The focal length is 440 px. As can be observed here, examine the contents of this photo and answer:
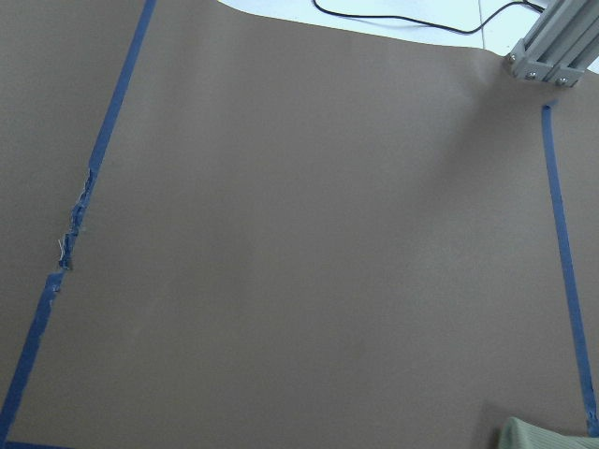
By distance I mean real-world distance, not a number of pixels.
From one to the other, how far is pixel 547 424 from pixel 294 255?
0.22 meters

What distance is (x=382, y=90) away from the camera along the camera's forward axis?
416 millimetres

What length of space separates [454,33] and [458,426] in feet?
1.73

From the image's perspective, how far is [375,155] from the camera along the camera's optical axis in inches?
15.14

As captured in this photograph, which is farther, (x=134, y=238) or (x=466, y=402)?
(x=134, y=238)

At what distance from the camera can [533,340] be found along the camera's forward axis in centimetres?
33.2

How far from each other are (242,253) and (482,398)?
0.20 meters

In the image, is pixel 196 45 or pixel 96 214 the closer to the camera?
pixel 96 214

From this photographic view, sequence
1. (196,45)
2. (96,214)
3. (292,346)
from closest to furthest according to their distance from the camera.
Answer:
(292,346) → (96,214) → (196,45)

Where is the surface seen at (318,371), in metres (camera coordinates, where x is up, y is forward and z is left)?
(-0.102, 0.305, -0.013)

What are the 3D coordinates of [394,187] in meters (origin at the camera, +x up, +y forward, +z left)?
(0.034, 0.373, -0.081)

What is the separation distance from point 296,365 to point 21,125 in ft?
0.96

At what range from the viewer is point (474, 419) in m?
0.30

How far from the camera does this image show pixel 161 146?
1.194ft

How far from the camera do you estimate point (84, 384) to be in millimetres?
286

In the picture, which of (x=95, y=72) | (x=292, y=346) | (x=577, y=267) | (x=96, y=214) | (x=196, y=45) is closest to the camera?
(x=292, y=346)

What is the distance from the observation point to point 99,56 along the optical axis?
393 millimetres

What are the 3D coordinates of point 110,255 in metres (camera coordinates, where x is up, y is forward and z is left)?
(-0.021, 0.322, 0.140)

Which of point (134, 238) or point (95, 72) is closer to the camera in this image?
point (134, 238)

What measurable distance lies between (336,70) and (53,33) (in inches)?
10.36

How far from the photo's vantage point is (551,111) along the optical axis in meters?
0.43

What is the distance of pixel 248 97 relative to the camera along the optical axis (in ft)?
1.29

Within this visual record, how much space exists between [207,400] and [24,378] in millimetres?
119
